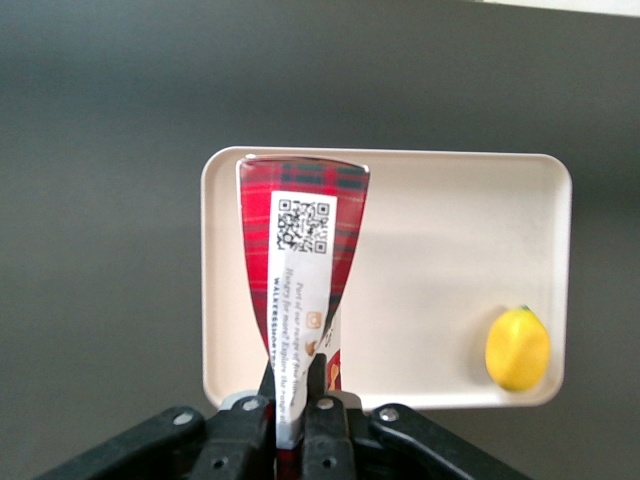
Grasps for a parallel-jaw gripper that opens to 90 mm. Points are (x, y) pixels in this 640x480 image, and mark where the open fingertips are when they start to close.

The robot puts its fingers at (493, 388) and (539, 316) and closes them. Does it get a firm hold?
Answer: Yes

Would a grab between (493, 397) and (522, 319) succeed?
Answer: No

